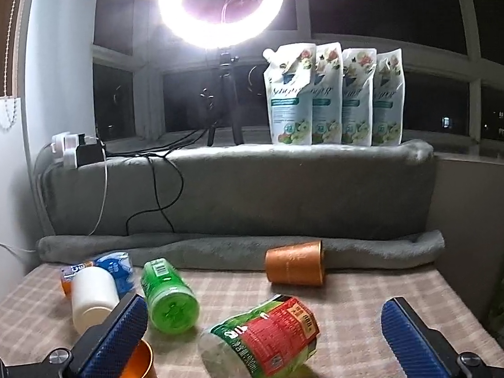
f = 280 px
Suppose a toy car drives from the bottle at [173, 305] straight to the photo's left side. Does it have to cross the middle of the photo?
no

In the camera image, is it false that the orange metal cup at [297, 263] isn't on the bottle at [173, 305]'s left?
no

